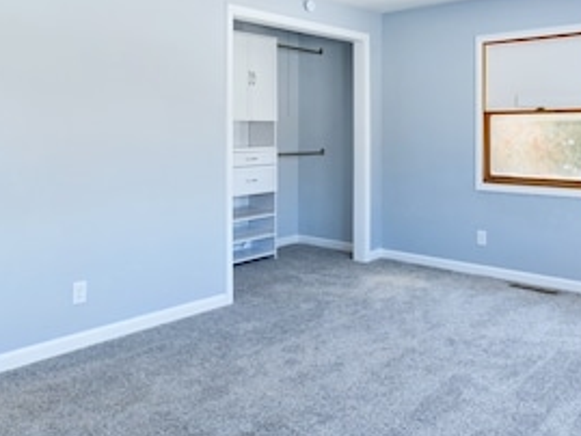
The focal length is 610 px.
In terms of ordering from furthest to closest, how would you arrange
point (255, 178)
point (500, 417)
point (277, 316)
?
point (255, 178)
point (277, 316)
point (500, 417)

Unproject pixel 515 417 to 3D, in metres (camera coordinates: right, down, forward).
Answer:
(1.03, 0.88, 2.91)

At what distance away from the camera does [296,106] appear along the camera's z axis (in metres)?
6.99

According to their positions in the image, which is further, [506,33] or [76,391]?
[506,33]

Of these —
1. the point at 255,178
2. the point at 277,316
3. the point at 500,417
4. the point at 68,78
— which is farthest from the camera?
the point at 255,178

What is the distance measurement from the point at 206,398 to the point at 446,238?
320cm

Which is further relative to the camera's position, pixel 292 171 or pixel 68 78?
pixel 292 171

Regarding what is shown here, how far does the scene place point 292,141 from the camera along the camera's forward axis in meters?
7.03

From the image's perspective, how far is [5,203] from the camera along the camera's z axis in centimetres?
348

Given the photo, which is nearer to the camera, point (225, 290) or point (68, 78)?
point (68, 78)

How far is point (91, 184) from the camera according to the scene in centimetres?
385

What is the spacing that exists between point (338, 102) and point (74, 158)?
3576 mm

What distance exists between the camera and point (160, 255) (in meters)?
4.30

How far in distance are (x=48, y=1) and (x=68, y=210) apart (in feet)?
4.03

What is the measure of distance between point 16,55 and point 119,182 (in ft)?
3.28

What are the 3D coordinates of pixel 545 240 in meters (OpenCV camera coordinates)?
(2.12, 0.16, 5.02)

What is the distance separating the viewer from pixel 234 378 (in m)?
3.41

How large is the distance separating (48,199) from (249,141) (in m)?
2.89

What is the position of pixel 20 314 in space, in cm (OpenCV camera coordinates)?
(-148, 49, 364)

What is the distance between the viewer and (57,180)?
12.1 feet

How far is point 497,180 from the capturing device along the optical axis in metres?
5.28

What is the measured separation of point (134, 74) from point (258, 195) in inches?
103

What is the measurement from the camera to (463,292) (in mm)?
4926
